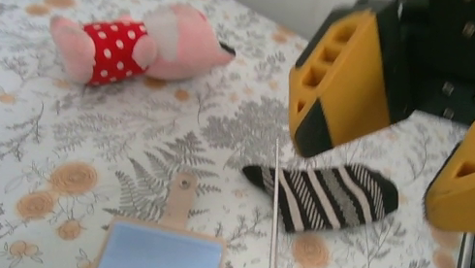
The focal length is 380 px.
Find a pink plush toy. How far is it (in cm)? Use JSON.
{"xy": [174, 45], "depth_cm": 43.1}
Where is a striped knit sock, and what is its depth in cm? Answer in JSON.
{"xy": [350, 195], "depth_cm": 42.3}
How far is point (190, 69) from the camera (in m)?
0.458
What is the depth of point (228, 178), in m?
0.413
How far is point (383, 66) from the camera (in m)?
0.170
